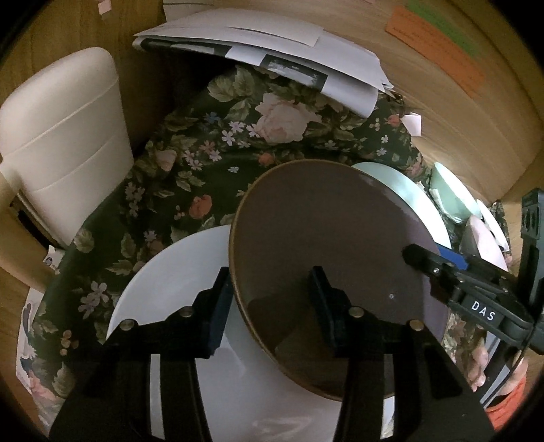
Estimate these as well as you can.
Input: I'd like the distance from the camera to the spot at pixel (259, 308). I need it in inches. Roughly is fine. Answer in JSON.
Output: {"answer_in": 4}
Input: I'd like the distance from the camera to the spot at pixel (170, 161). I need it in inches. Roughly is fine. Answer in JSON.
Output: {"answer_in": 6}
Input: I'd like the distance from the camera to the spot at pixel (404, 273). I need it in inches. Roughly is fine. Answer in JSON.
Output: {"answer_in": 6}
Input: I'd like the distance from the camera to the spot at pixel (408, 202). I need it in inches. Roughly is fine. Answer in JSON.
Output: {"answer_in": 10}
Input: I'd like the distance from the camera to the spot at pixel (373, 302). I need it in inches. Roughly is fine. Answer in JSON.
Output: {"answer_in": 5}
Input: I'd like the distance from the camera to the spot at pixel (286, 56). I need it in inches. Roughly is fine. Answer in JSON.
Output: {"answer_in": 4}
